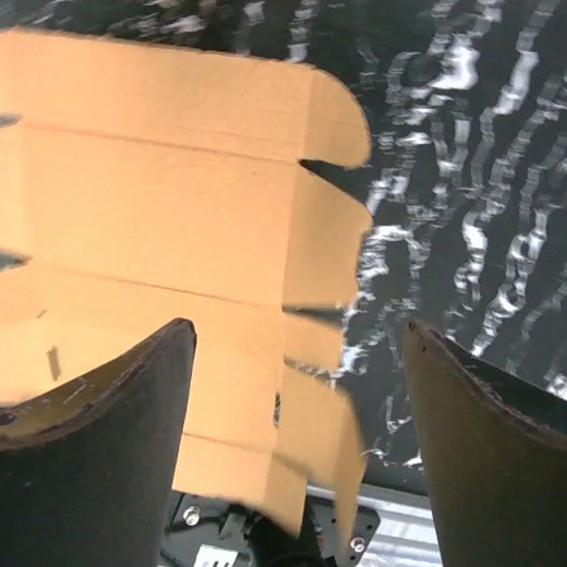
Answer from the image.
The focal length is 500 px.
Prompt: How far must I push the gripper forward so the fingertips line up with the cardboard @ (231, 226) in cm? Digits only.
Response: 18.8

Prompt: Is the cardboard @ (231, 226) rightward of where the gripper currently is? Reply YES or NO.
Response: NO

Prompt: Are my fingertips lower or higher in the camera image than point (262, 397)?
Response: higher

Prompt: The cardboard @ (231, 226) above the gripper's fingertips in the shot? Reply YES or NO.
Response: YES

